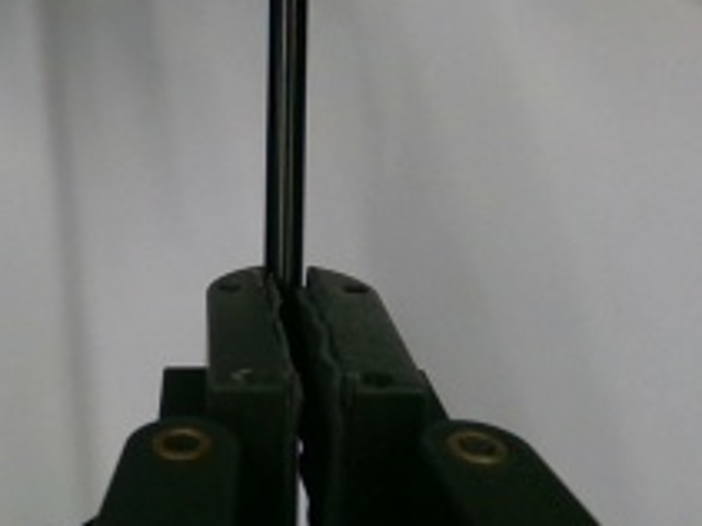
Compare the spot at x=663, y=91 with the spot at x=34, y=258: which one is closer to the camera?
The spot at x=34, y=258
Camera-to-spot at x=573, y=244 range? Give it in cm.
Approx. 24.4 centimetres
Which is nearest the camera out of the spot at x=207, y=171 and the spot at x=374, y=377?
The spot at x=374, y=377
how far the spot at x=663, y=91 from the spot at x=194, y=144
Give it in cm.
Approx. 16.0 centimetres
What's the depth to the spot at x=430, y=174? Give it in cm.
Approx. 24.3 centimetres
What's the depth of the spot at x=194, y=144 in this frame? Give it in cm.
Approx. 23.0 centimetres
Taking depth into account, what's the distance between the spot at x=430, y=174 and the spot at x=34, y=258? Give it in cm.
Approx. 12.8 centimetres
